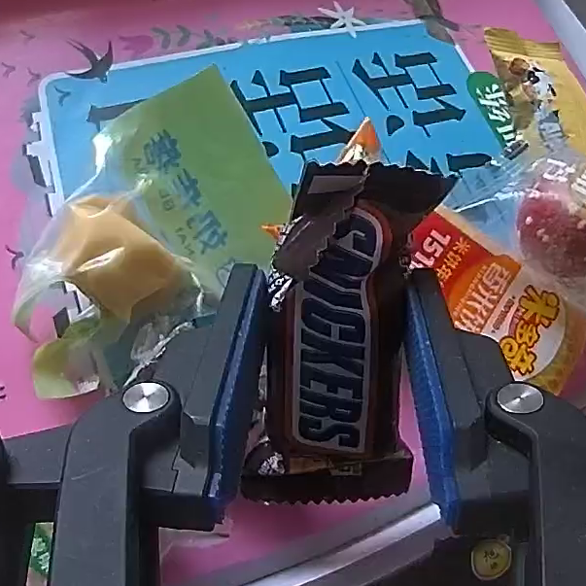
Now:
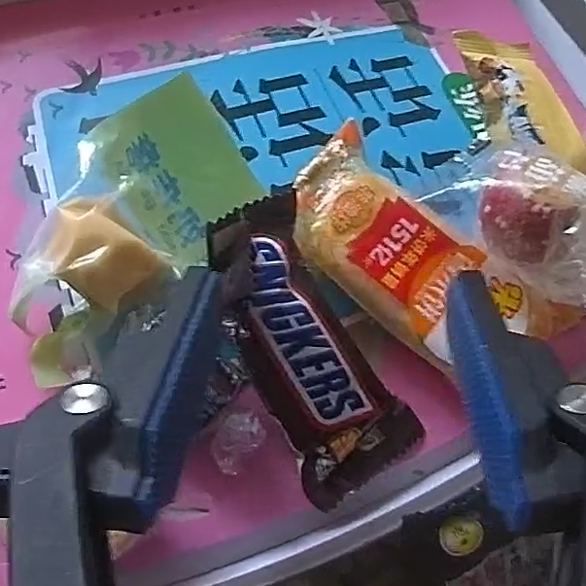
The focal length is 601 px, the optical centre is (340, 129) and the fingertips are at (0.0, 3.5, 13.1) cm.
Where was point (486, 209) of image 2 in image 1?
[527, 221]
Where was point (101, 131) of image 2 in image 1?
[120, 125]
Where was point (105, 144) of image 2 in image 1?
[123, 139]
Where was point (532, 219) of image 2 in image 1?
[577, 235]
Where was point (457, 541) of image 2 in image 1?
[487, 565]
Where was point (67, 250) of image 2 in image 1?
[78, 250]
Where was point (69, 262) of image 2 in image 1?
[79, 264]
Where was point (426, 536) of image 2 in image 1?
[457, 561]
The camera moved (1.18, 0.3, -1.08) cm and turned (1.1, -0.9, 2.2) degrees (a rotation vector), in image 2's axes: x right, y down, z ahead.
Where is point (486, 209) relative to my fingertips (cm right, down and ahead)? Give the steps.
In image 1: (527, 221)
Lens distortion: too large to triangulate
Estimated depth ≈ 17.1 cm
Right of the camera ≈ 4.3 cm
Down from the camera ≈ 2.4 cm
Offset = (right, down, depth) − fingertips = (4.3, 2.4, 17.1) − (0.0, 3.5, 13.1) = (4.3, -1.1, 4.0) cm
If I closed now, would that point be between the fingertips? no
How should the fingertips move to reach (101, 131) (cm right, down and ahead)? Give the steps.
In image 1: (120, 125)
Lens distortion: too large to triangulate
Estimated depth ≈ 16.7 cm
Right of the camera ≈ -7.0 cm
Down from the camera ≈ 0.1 cm
Offset = (right, down, depth) − fingertips = (-7.0, 0.1, 16.7) − (0.0, 3.5, 13.1) = (-7.0, -3.4, 3.6) cm
If I closed now, would that point be between the fingertips? no
